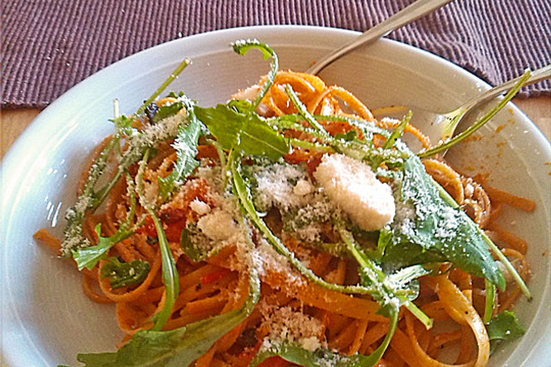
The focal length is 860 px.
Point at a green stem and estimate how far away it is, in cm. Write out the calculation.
Position in the image: (165, 252)
Endpoints: (146, 150), (167, 320)
Size in the image = sqrt((167 - 146)^2 + (320 - 150)^2) = 171 px
Actual size ≈ 6.8 cm
Distance = focal length * actual size / size in the image = 860 * 6.8 / 171 = 34.2 cm
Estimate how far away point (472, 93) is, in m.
0.413
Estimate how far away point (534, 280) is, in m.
0.363
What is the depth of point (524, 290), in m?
0.353
